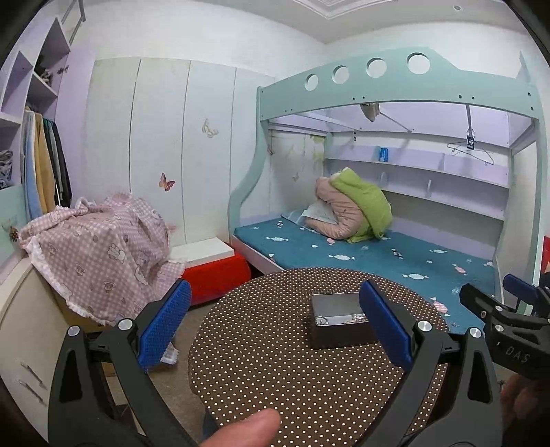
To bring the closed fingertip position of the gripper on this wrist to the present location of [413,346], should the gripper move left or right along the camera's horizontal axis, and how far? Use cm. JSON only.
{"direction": "right", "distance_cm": 5.2}

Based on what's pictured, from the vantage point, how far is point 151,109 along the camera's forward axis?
1.14 m

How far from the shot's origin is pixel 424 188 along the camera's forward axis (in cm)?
143.1

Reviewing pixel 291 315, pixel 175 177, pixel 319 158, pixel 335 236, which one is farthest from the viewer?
pixel 319 158

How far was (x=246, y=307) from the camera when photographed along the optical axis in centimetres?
46.5

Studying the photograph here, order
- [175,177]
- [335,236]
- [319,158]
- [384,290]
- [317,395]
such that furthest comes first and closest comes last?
[319,158] → [335,236] → [175,177] → [384,290] → [317,395]

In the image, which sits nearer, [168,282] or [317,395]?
[317,395]

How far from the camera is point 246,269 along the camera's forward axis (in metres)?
1.53

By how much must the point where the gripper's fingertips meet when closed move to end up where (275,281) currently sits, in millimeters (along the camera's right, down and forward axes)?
(0, 134, 448)

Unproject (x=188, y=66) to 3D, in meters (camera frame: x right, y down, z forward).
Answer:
(-0.659, -1.172, 1.184)

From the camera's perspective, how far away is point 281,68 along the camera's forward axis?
166.2cm

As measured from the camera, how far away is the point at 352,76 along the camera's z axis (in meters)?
0.89

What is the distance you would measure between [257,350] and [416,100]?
106.9cm

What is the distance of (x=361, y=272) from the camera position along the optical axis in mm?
609

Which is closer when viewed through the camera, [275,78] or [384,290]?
[384,290]

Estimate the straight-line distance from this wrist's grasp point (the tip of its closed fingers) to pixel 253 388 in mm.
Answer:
265

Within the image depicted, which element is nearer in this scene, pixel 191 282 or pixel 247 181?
pixel 191 282

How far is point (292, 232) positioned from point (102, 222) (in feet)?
4.54

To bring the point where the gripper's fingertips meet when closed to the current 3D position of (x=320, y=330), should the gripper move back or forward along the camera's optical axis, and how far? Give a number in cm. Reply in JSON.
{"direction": "forward", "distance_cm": 19.3}

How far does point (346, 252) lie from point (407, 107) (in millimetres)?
1406

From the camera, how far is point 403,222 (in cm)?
167.1

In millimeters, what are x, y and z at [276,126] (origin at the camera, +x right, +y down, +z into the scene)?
(13, -848, 1763)

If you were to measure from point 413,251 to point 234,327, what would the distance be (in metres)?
1.47

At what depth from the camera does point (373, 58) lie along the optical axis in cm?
74.7

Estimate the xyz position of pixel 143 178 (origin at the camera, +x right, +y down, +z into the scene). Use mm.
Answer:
(-923, -296, 1250)

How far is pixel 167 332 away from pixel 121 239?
2.506ft

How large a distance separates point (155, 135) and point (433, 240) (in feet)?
7.71
